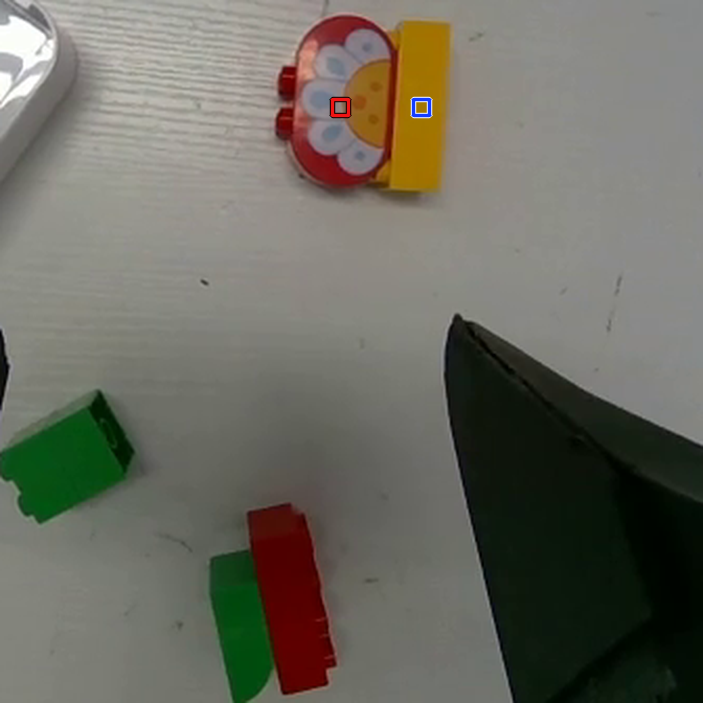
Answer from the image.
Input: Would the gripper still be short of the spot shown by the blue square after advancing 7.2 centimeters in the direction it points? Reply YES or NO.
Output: YES.
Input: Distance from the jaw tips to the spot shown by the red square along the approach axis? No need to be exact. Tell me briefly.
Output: Approximately 15 centimeters.
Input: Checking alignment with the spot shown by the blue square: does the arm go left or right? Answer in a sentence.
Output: I'm going with right.
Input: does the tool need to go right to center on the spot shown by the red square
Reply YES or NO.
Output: YES.
